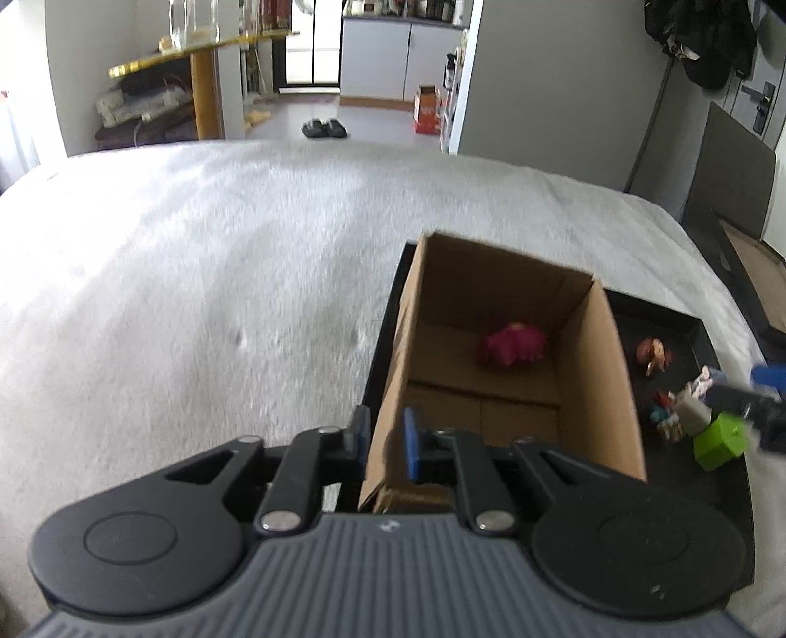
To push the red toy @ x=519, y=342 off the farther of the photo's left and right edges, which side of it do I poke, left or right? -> Right.
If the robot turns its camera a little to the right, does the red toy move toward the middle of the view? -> Yes.
